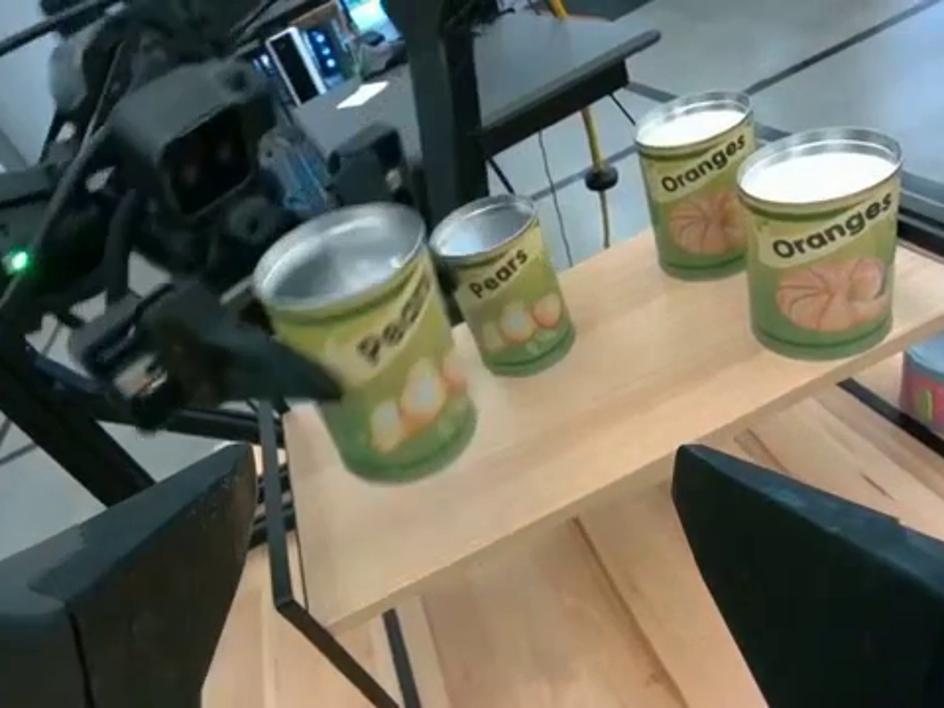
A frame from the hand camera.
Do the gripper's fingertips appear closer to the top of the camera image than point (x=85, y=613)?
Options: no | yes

yes

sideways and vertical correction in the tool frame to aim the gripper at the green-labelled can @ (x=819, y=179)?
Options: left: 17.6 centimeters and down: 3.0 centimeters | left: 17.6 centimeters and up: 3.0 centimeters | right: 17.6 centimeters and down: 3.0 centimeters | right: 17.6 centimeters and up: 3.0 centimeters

right: 17.6 centimeters and up: 3.0 centimeters

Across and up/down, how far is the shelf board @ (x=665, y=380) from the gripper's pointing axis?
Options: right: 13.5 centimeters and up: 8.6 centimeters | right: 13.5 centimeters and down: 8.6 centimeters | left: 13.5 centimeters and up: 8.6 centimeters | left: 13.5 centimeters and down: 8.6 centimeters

right: 13.5 centimeters and down: 8.6 centimeters

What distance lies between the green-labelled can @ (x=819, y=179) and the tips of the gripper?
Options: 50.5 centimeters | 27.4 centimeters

27.4 centimeters

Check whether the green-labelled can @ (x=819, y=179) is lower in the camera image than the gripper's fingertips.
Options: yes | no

no

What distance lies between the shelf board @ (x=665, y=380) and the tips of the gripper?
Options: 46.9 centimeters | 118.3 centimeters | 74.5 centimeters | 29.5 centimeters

29.5 centimeters

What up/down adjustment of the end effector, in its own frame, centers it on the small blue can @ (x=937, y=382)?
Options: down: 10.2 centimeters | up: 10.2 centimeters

down: 10.2 centimeters

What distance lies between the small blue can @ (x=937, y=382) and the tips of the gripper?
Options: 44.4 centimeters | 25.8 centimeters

44.4 centimeters

